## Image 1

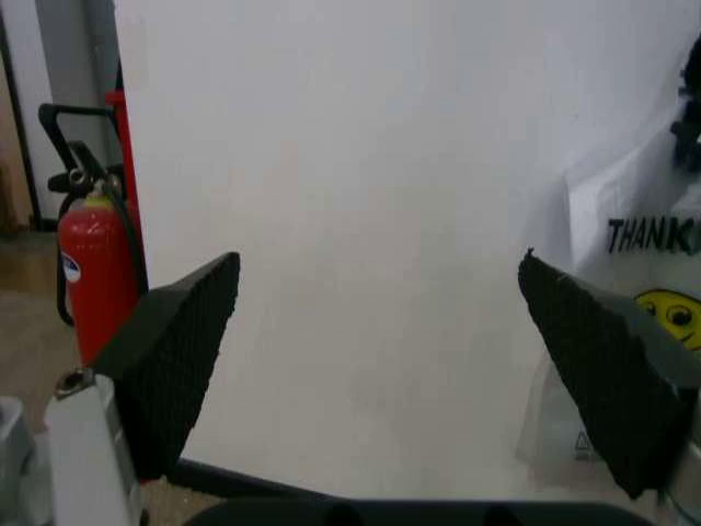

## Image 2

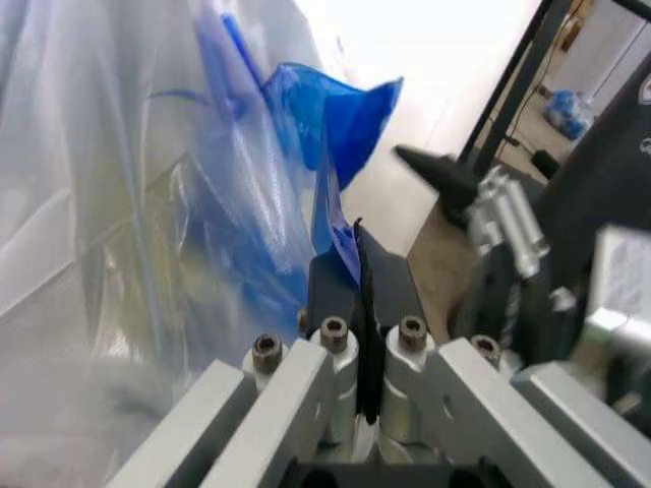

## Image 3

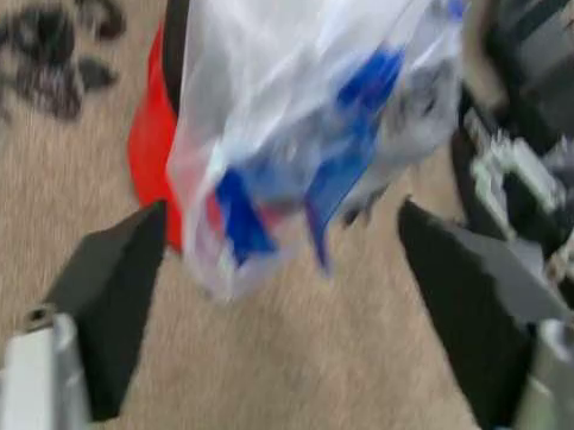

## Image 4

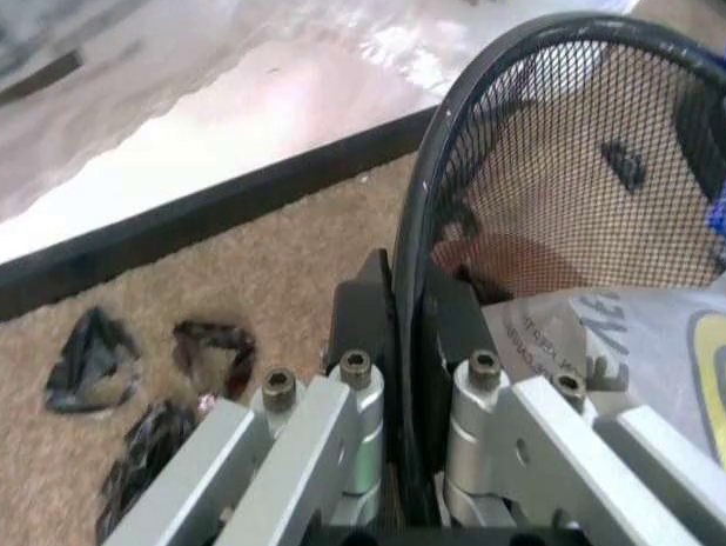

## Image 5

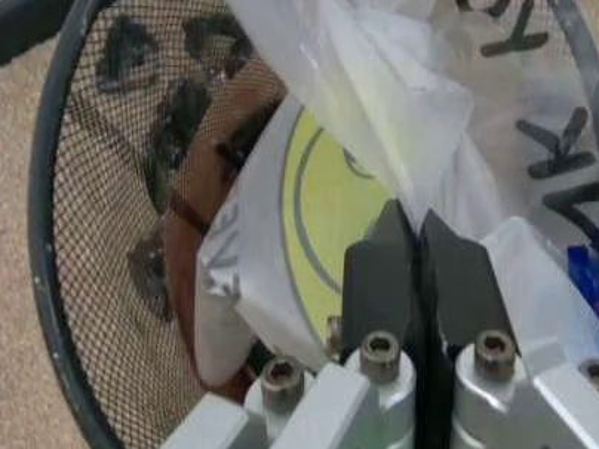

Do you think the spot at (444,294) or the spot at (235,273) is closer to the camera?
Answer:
The spot at (444,294)
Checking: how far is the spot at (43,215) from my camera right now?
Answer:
19.2 centimetres
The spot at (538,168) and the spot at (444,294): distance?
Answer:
11.5 centimetres
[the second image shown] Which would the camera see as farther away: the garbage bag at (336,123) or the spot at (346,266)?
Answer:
The garbage bag at (336,123)
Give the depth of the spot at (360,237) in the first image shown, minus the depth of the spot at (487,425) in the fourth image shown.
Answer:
44.2 centimetres
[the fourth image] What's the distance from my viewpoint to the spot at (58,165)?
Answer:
11.6 centimetres
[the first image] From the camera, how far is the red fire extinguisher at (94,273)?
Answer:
60.8 centimetres
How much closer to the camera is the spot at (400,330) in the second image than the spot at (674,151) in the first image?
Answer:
31.2 centimetres
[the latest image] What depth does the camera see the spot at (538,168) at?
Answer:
18.9 centimetres
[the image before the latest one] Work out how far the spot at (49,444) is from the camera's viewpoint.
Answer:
27.0 centimetres
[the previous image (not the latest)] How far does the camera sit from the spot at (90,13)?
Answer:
10.0 centimetres
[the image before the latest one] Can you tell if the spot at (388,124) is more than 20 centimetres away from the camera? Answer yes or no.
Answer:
Yes
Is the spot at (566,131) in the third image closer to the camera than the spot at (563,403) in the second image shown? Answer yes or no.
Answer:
No
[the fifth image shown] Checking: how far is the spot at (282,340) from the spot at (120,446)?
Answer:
6.4 centimetres
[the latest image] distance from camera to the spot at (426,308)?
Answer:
10.6 centimetres
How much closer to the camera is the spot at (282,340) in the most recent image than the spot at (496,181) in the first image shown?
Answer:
29.1 centimetres
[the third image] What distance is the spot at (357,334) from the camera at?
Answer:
54.3 centimetres
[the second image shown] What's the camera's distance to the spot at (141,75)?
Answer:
22.8 centimetres
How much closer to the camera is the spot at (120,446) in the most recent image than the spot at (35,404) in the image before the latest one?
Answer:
9.3 centimetres
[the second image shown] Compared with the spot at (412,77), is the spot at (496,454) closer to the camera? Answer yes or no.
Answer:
Yes
